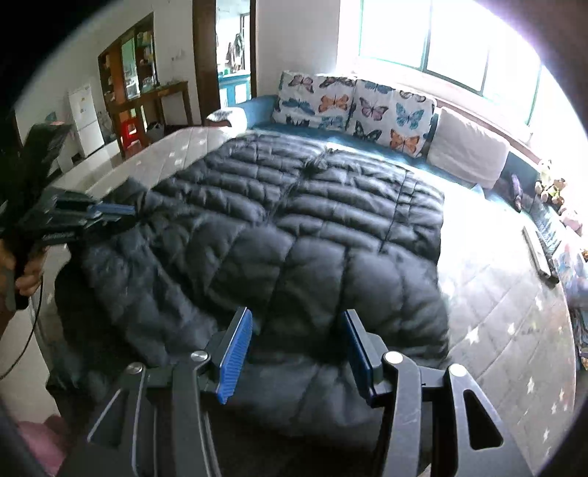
Distance between pixel (x=214, y=375) and pixel (x=411, y=116) please
Use feet. Number only. 6.2
How far away from the viewer does pixel (x=411, y=116) sit in feet? Number only. 4.4
How much further from the lens than pixel (x=334, y=114) is pixel (x=195, y=102) in feet? Number only. 2.7
How much more depth does pixel (x=384, y=147) have than pixel (x=440, y=353) in feet? Number only. 4.6
In the actual world, pixel (x=195, y=102) is how far from pixel (x=440, y=353) in feet? Number only. 11.5
Along the viewing direction, how far away is pixel (x=208, y=217) in feet? Number only. 0.8
